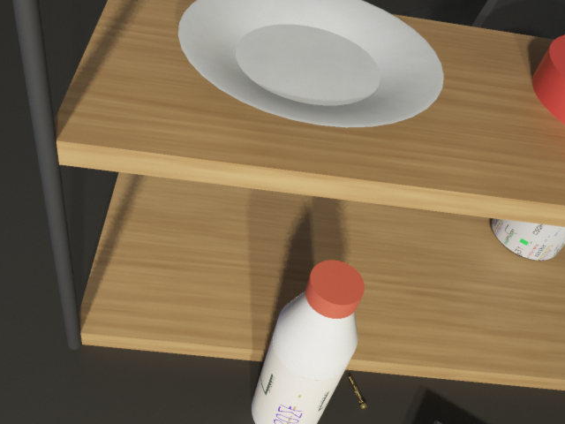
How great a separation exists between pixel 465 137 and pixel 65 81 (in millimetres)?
471

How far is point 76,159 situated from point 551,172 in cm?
26.9

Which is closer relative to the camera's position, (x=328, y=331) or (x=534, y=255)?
(x=328, y=331)

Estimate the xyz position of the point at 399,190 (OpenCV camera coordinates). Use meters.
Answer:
(0.063, -0.012, 0.313)

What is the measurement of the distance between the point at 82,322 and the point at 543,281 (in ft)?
1.326

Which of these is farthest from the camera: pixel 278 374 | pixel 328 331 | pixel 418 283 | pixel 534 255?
pixel 534 255

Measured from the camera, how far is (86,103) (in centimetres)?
31.0

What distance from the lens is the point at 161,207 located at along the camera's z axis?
1.679 ft

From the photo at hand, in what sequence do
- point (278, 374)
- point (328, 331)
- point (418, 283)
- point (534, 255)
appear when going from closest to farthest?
1. point (328, 331)
2. point (278, 374)
3. point (418, 283)
4. point (534, 255)

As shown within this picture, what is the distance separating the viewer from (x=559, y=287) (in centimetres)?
53.3

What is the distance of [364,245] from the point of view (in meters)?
0.525

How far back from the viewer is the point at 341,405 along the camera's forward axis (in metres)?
0.428

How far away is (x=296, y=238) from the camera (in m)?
0.515

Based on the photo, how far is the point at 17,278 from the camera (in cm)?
45.1

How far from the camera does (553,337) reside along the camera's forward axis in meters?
0.490

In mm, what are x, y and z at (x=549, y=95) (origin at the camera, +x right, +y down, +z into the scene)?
(178, -78, 390)

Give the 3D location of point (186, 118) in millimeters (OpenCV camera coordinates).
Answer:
(-53, -52, 316)

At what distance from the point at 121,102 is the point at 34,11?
0.087 meters

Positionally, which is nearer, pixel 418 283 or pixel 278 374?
pixel 278 374

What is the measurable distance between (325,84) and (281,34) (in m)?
0.061

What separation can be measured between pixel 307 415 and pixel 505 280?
25.2cm

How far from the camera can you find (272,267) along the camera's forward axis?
48.7 cm
